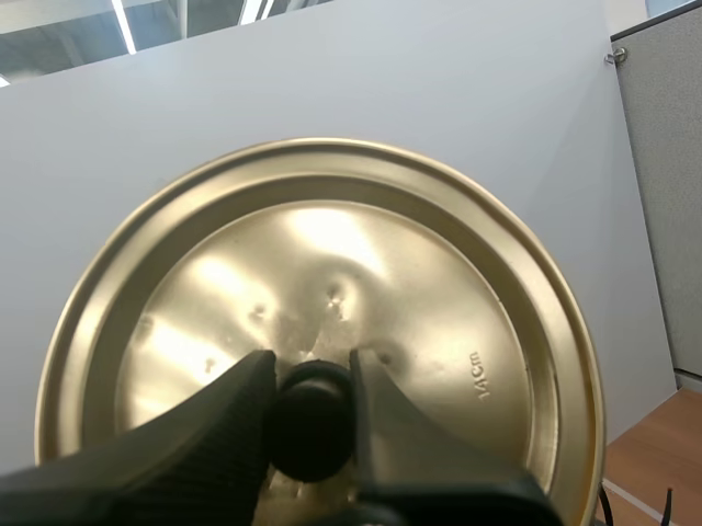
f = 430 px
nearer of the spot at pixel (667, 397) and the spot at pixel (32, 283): spot at pixel (32, 283)
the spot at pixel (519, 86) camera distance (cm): 59.4
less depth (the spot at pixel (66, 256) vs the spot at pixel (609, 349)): spot at pixel (66, 256)
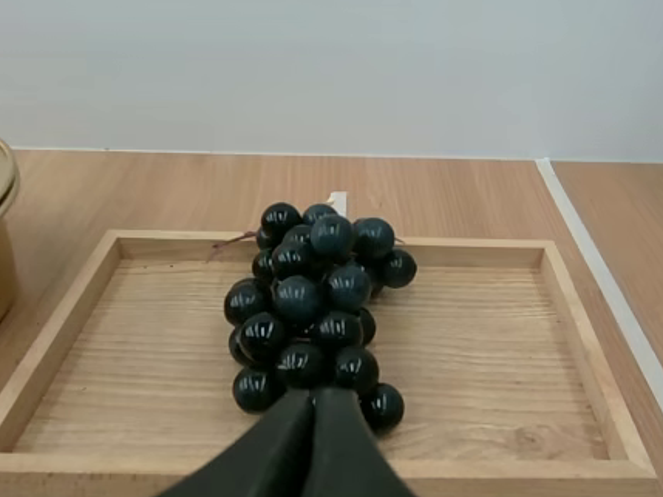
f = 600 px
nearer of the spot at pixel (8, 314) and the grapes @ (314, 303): grapes @ (314, 303)
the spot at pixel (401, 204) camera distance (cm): 42.7
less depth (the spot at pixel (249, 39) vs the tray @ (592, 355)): tray @ (592, 355)
